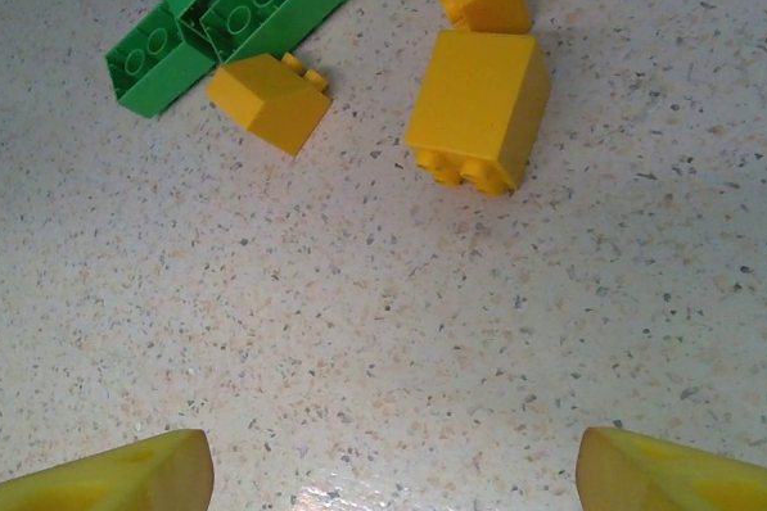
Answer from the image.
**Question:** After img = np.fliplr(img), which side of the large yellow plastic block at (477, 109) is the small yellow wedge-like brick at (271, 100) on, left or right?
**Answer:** right

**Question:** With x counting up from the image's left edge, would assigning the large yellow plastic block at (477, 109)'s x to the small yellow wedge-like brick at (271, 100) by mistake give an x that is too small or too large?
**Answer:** too large

